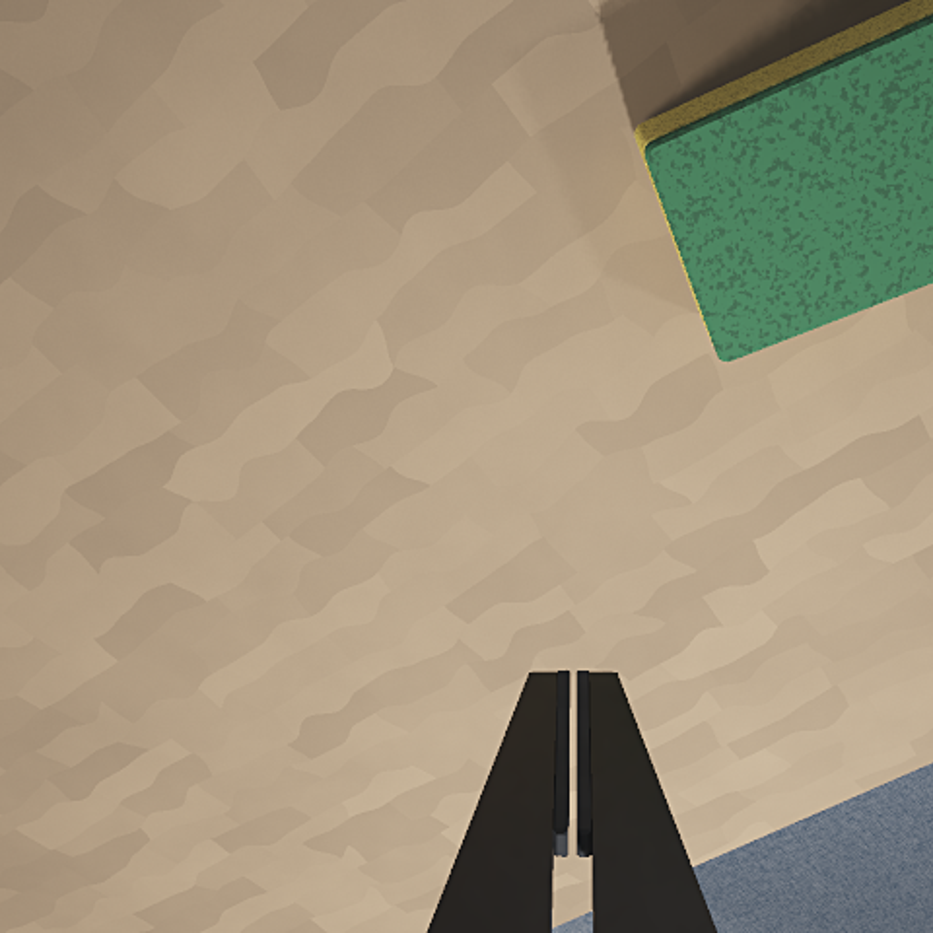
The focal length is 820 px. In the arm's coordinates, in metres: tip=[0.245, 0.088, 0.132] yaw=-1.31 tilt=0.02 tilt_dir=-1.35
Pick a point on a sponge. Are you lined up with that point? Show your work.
Sponge: pixel (863, 168)
Going straight down, the gripper lands at: (566, 322)
Gap right in the image: about 0.075 m
Gap up in the image: about 0.055 m
Image right, in the arm's axes = (cos(yaw), sin(yaw)) = (cos(-1.31), sin(-1.31)) = (0.258, -0.966)
Image up, in the arm's axes = (-sin(yaw), cos(yaw)) = (0.966, 0.258)
Move = gap right * image right + gap up * image up = 0.075 * (0.258, -0.966) + 0.055 * (0.966, 0.258) = (0.072, -0.058) m
New position = tip + move = (0.245, 0.088) + (0.072, -0.058) = (0.317, 0.030) m
Length of the move = sqrt(0.072^2 + (-0.058)^2) = 0.092 m
Lined up (within 0.02 m)? 0.092 >= 0.02, so no
